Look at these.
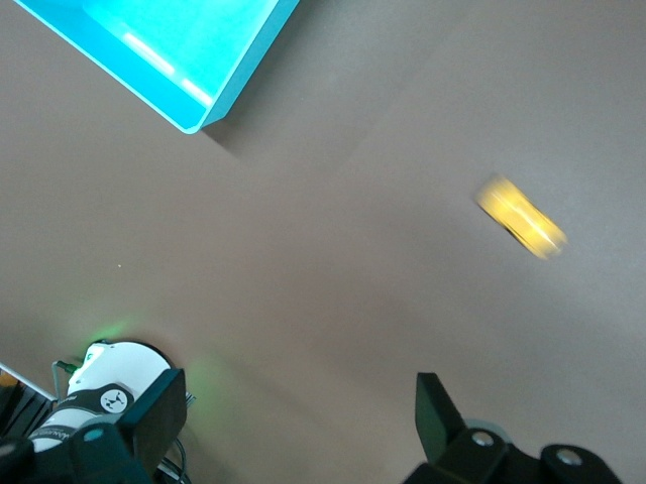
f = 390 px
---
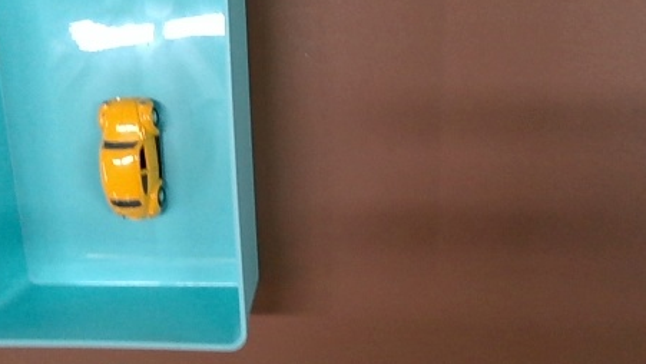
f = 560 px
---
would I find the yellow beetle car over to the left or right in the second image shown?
left
